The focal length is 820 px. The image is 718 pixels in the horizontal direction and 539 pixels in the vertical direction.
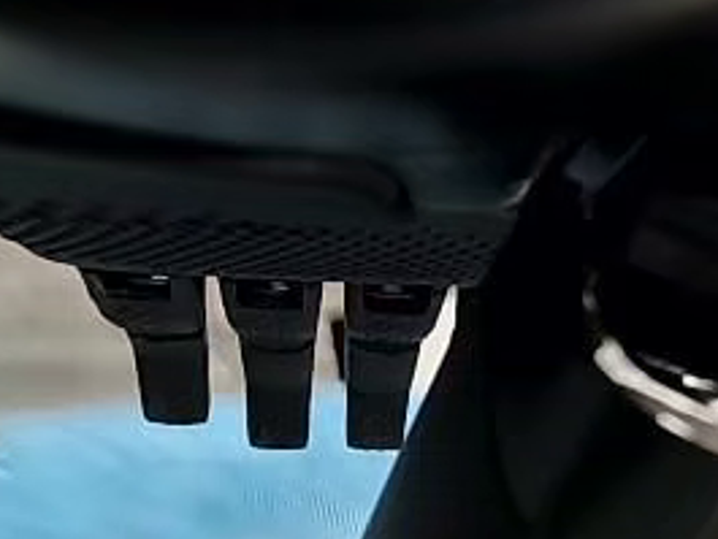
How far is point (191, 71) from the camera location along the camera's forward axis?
5.6 centimetres

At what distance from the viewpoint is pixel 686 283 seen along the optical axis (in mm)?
67

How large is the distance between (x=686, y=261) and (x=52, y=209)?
0.053 metres

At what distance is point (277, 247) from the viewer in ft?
0.277

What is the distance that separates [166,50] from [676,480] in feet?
0.145

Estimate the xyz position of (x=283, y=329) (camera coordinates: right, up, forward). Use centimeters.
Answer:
(-1.4, -1.1, 15.5)

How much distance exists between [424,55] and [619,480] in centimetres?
3.2

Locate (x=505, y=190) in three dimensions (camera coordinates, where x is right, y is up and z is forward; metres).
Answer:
(0.011, 0.006, 0.067)

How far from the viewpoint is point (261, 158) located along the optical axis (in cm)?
6.3

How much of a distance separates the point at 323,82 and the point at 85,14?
0.015 m

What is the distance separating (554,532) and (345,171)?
32mm

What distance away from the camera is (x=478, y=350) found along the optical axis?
2.63 inches

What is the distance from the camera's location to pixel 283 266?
93mm

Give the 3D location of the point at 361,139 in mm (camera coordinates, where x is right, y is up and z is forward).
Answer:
(0, 9, 62)

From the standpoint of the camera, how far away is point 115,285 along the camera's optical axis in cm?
12.0

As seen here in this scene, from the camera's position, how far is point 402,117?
0.059 m

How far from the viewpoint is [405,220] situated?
72 mm
